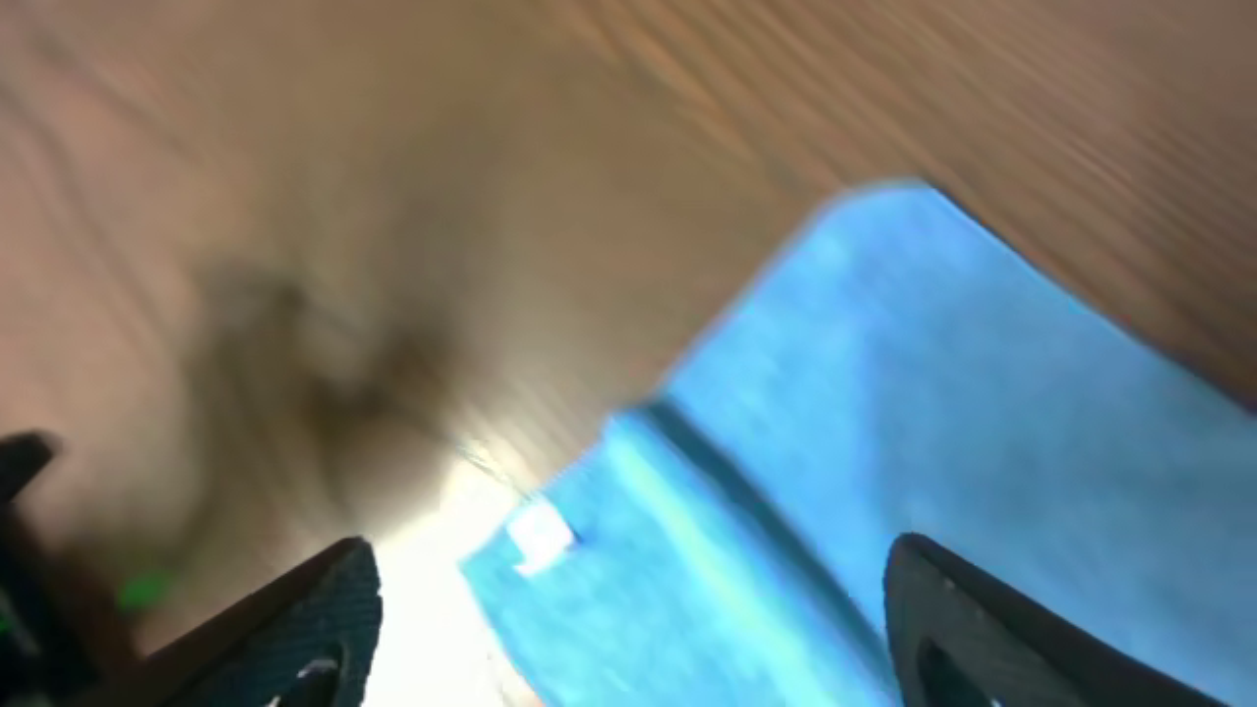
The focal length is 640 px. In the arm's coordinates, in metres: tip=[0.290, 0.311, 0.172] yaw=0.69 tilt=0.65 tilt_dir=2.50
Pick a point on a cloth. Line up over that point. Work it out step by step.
Cloth: at (906, 393)
Going straight down, the gripper lands at: (696, 518)
Offset right in the image ≈ 0.085 m
Offset up in the image ≈ 0.050 m
Image right, in the arm's axes = (cos(yaw), sin(yaw)) = (cos(0.69), sin(0.69)) = (0.771, 0.637)
Image up, in the arm's axes = (-sin(yaw), cos(yaw)) = (-0.637, 0.771)
Move = offset right × image right + offset up × image up = 0.085 × (0.771, 0.637) + 0.050 × (-0.637, 0.771) = (0.034, 0.093) m
New position = tip + move = (0.290, 0.311) + (0.034, 0.093) = (0.324, 0.404) m
Length of the move = √(0.034² + 0.093²) = 0.099 m
Lined up already (within 0.02 m)? 0.099 ≥ 0.02, so no
